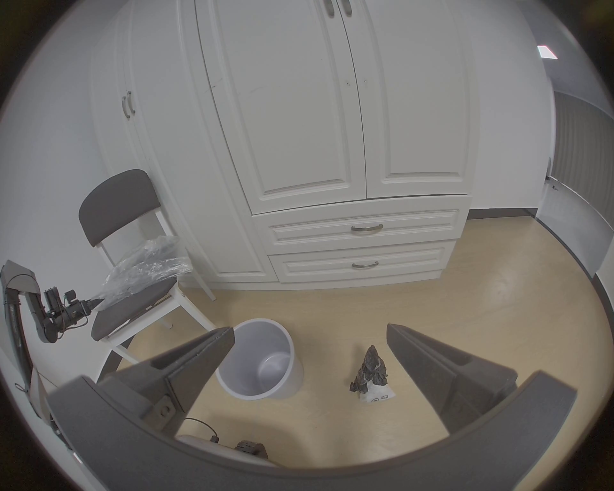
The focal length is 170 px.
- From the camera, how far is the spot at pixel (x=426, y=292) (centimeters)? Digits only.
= 65.5
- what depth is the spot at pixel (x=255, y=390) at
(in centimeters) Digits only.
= 42.7
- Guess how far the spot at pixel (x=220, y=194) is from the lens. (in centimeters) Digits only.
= 54.0
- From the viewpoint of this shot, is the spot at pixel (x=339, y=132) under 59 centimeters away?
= yep
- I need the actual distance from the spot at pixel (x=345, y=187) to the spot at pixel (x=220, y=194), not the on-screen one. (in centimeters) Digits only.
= 43.5
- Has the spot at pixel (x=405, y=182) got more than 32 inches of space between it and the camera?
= nope
